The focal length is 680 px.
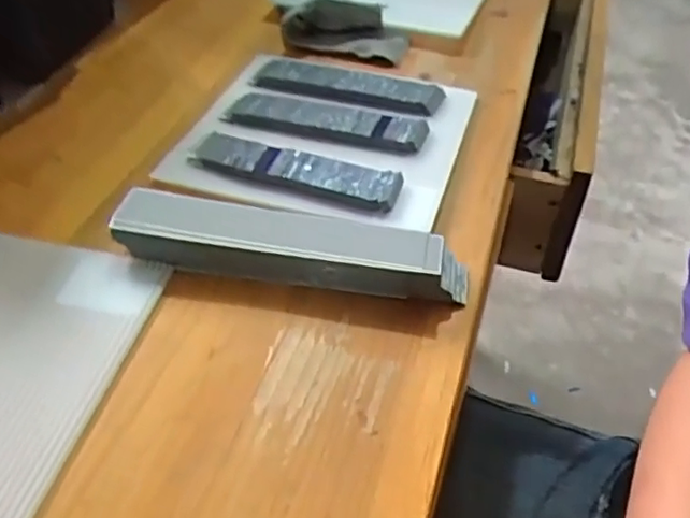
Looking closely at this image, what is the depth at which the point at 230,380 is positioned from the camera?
0.28 meters

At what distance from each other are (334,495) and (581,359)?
3.828 ft

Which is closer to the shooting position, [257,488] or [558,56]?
[257,488]

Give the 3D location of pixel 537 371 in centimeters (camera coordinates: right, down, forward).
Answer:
(36.3, 21.2, 128.9)

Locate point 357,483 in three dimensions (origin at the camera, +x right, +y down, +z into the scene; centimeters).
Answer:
(0.5, 8.4, 25.5)

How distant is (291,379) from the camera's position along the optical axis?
0.951 feet

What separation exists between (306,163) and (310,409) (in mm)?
154

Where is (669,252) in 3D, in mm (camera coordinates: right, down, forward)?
(724, -16, 1531)

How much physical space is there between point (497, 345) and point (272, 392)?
107.3 centimetres

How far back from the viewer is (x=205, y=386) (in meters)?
0.28

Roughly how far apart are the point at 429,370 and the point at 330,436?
5.4 centimetres

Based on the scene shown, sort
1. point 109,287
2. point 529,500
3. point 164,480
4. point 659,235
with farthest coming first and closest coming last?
1. point 659,235
2. point 529,500
3. point 109,287
4. point 164,480

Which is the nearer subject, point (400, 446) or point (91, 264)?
point (400, 446)

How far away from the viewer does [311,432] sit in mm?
270

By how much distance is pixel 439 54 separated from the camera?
50.7 cm

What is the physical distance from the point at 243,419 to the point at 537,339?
1142 mm

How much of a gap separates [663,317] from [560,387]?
0.28 metres

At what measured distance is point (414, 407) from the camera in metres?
0.28

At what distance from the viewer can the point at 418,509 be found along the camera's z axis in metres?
0.25

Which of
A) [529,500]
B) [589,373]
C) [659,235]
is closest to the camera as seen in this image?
[529,500]

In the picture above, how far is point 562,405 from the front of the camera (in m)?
1.24

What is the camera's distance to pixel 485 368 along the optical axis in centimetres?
127.3

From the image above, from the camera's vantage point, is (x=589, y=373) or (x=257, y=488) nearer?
(x=257, y=488)
